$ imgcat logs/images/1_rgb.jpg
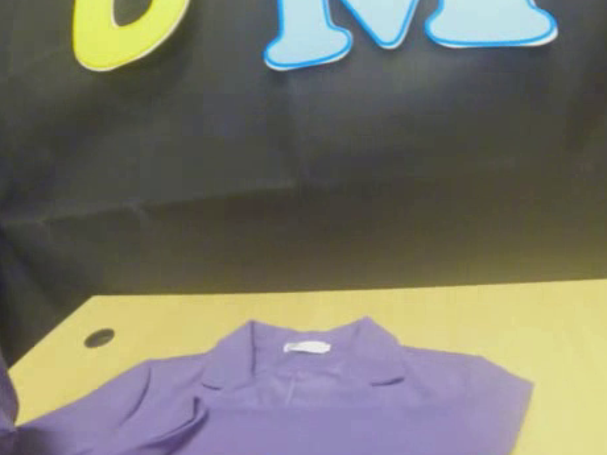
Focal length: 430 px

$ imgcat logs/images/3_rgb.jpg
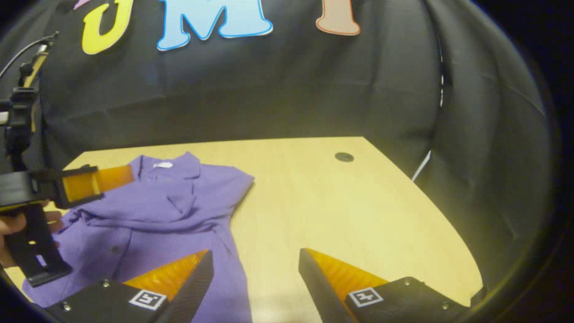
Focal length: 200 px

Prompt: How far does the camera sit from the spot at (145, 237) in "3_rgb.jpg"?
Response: 24.5 centimeters

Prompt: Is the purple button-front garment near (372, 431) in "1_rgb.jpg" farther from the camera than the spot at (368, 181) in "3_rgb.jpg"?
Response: nope

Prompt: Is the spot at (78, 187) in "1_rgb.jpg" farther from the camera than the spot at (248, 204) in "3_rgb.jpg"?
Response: yep

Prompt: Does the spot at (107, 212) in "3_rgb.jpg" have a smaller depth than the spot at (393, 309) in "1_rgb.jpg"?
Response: yep

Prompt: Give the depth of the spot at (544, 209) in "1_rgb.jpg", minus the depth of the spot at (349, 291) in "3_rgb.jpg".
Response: 40.9 centimeters

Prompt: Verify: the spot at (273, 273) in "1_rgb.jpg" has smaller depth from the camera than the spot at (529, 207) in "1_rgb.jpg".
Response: nope

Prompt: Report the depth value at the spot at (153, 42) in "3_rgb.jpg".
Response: 40.3 centimeters

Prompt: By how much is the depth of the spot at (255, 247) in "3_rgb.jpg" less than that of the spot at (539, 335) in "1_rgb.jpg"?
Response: 14.8 centimeters

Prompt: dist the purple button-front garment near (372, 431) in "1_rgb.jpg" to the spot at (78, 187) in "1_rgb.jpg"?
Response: 69.7 centimeters

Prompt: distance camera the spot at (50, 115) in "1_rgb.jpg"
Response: 69.5 centimeters

